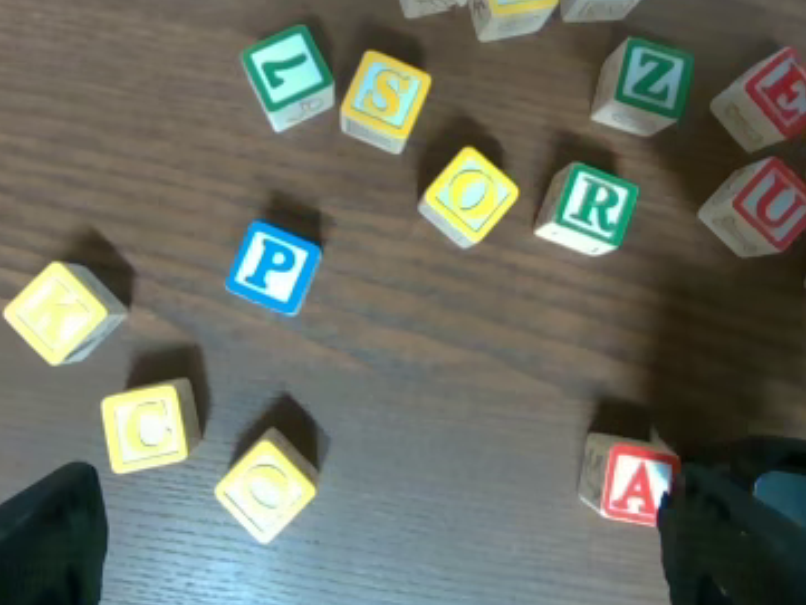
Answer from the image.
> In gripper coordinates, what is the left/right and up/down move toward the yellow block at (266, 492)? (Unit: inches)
Move 1.7 inches left and 5.4 inches down.
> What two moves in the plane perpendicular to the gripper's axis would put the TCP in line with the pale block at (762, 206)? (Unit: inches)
It's 6.4 inches right and 1.7 inches down in the gripper's frame.
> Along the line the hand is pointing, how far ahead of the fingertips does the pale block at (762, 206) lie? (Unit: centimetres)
21.0 centimetres or so.
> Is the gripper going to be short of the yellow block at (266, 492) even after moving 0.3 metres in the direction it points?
no
